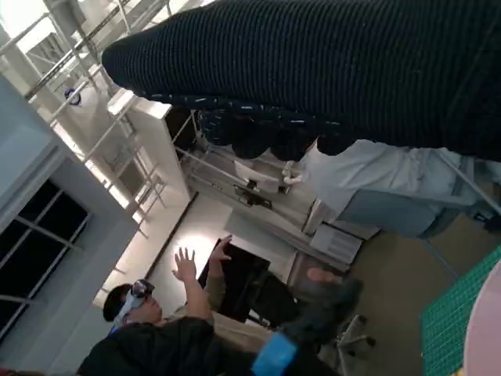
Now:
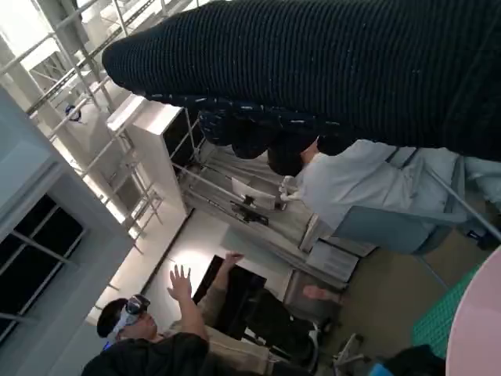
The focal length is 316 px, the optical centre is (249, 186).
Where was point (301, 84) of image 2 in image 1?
on the gripper
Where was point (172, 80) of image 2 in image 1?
on the gripper
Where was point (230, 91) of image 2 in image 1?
on the gripper
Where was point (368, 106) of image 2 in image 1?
on the gripper
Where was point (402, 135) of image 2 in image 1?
on the gripper
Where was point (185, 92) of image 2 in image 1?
on the gripper
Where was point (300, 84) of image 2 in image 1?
on the gripper
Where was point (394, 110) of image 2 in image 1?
on the gripper
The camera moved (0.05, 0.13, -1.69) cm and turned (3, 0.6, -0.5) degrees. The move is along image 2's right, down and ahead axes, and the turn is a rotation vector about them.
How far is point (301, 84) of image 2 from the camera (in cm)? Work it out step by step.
Same point in image 1: it moves with the camera, so can't triangulate
Estimated depth ≈ 7.1 cm
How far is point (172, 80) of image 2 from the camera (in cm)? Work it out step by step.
Same point in image 1: it moves with the camera, so can't triangulate
Estimated depth ≈ 8.3 cm
